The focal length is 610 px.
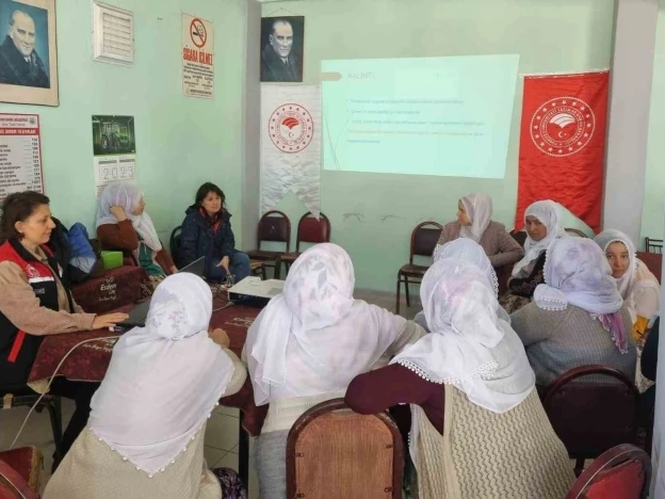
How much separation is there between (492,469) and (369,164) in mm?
3907

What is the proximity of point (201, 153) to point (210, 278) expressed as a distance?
114cm

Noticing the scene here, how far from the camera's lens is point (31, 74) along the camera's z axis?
3.26m

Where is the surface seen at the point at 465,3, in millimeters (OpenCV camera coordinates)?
(1017, -1882, 4682)

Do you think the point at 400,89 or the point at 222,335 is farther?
the point at 400,89

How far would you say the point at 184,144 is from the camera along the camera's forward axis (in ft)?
15.2

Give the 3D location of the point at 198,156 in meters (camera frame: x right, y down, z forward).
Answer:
(-1.05, -0.73, 4.82)

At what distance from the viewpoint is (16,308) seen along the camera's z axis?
2239 mm

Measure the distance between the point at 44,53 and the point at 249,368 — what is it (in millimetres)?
2418

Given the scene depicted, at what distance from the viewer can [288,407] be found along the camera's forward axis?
5.63 ft

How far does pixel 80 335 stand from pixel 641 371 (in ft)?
6.88

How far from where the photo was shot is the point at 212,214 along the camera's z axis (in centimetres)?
437

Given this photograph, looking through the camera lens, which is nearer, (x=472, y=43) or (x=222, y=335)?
(x=222, y=335)

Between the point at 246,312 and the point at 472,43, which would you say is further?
the point at 472,43

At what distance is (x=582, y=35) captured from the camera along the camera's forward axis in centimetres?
442

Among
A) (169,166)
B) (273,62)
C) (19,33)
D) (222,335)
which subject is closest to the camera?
(222,335)

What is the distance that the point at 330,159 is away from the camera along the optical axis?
17.4 ft

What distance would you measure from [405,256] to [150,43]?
8.43 feet

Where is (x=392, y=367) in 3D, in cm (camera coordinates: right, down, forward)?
(15, 29, 151)

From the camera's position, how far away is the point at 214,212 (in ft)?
14.4

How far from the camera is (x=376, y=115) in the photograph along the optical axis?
5070mm

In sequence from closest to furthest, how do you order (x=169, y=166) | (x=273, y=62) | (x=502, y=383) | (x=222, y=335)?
(x=502, y=383), (x=222, y=335), (x=169, y=166), (x=273, y=62)

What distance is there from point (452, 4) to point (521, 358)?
384 cm
